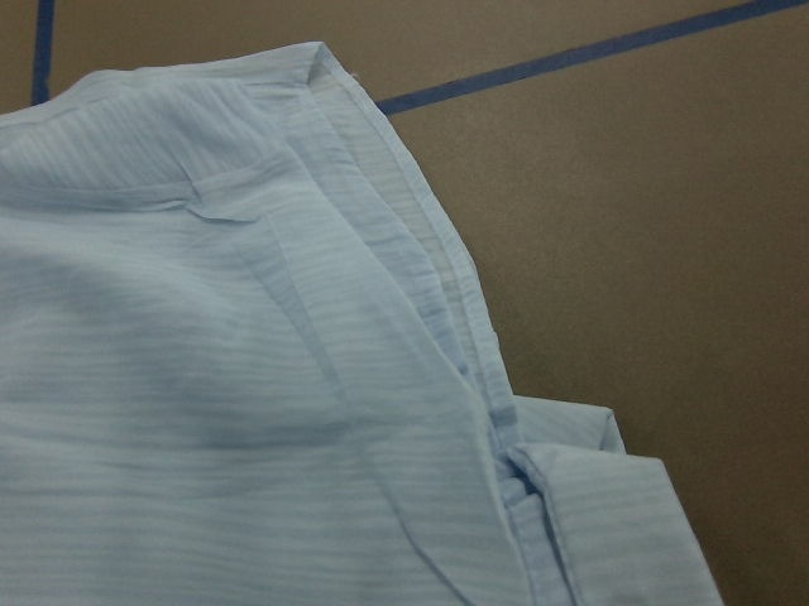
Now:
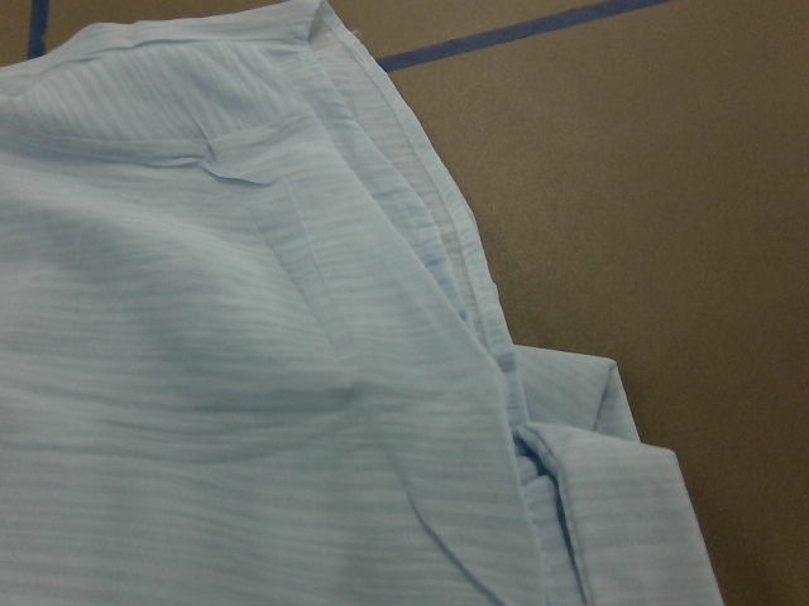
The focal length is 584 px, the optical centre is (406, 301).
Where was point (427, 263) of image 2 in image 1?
[428, 311]
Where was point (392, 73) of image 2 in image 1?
[392, 116]
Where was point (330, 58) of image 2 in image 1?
[330, 100]
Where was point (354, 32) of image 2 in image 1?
[353, 74]
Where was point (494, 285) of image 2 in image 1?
[495, 335]
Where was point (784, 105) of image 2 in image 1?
[782, 149]
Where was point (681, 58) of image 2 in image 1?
[679, 101]
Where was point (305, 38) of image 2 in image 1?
[304, 81]
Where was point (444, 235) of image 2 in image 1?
[444, 283]
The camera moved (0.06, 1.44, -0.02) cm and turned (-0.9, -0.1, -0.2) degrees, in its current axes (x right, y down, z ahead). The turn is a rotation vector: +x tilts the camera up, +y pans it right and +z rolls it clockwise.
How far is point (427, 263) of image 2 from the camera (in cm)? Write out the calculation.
In image 1: (428, 311)
Lens distortion: small
Corrected for the turn = (428, 311) rotated by (0.9, 0.1, 0.2) degrees = (429, 302)
Disparity in y = 302 - 263 = 39 px
Pixels from centre = 302 - 301 = 1 px
Depth = (focal length * move down - pixels from centre * move ahead) / disparity = (584 * 1.44 - 1 * (-0.02)) / 39 = (840.96 - (-0.02)) / 39 = 840.98 / 39 = 21.6 cm
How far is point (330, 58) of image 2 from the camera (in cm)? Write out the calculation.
In image 1: (330, 100)
Lens distortion: small
Corrected for the turn = (330, 100) rotated by (0.9, 0.1, 0.2) degrees = (331, 89)
Disparity in y = 89 - 58 = 31 px
Pixels from centre = 89 - 301 = -212 px
Depth = (focal length * move down - pixels from centre * move ahead) / disparity = (584 * 1.44 - (-212) * (-0.02)) / 31 = (840.96 - 4.24) / 31 = 836.72 / 31 = 27.0 cm
